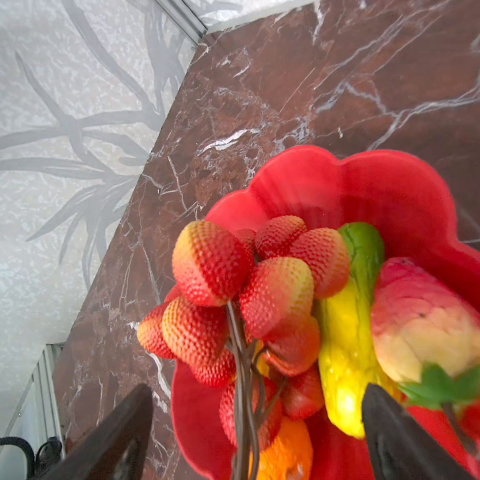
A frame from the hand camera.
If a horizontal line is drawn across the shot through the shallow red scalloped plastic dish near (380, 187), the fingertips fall below it.
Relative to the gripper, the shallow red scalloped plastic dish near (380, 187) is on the right.
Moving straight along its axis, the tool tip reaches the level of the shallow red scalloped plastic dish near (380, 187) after 0.117 m.
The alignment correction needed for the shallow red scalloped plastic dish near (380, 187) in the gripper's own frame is 0.088 m to the right and 0.035 m up.
